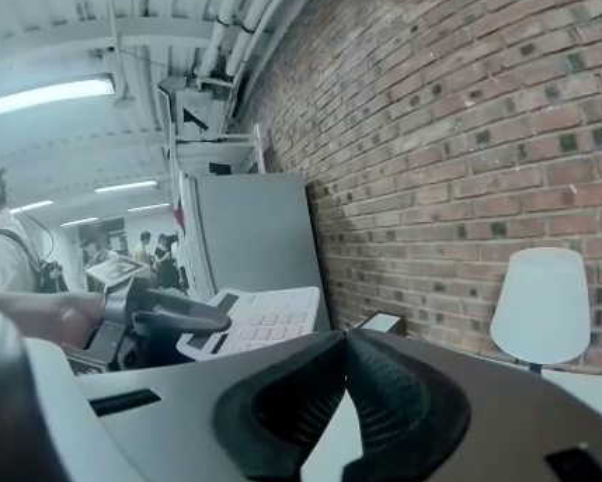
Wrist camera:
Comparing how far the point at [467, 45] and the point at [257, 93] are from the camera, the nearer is the point at [467, 45].
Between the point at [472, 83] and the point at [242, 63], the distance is 161.9 centimetres.
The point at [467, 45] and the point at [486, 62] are 7.8 centimetres apart.
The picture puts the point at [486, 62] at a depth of 29.1 centimetres.
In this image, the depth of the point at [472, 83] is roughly 34.3 centimetres.
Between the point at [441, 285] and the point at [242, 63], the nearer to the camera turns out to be the point at [441, 285].
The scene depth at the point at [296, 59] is 102.6 centimetres.
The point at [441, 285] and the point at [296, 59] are 139.9 centimetres apart.
